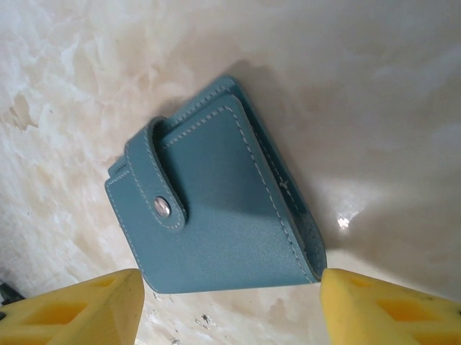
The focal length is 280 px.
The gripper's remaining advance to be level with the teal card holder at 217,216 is 2.1 cm.
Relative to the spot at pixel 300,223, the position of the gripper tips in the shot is lower.
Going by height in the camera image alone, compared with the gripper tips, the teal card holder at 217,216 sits higher.
